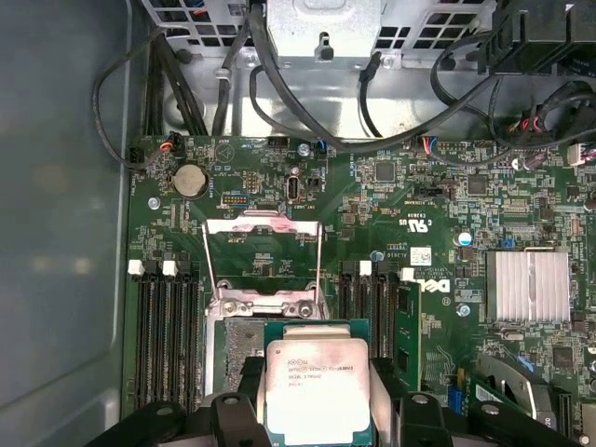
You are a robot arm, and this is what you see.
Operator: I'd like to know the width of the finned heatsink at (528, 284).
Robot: Somewhere near 4.7 cm.
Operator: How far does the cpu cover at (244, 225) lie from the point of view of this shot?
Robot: 23.1 cm or so.
